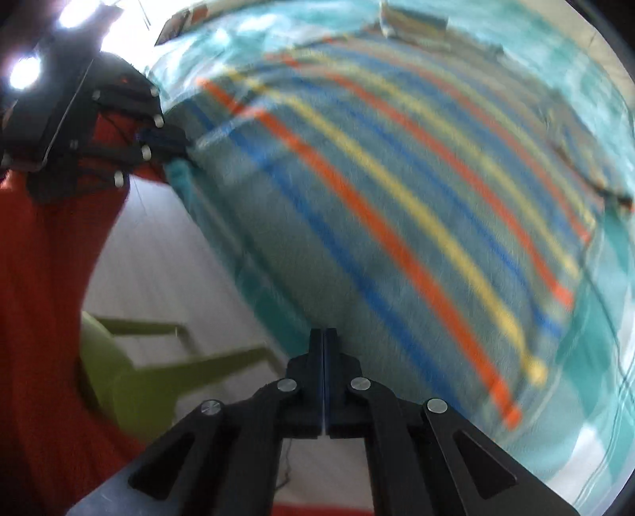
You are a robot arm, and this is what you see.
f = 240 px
How far away from the viewer does the striped cloth @ (397, 222) sit in meters? Roughly is fine. Reply in plain English. -> The distance between the lens and the striped cloth @ (397, 222) is 0.12 meters.
Depth reading at the surface at (435, 218) in meters? Roughly is fine. Reply in plain English. -> From the lens, the surface at (435, 218) is about 0.12 meters away.
depth from camera for the surface at (295, 103)
Report lengths in meters. Roughly is fine. Reply in plain English. -> The estimated depth of the surface at (295, 103) from the camera is 0.14 meters.
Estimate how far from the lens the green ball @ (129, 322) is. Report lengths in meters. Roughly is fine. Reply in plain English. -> There isn't a green ball in this view.
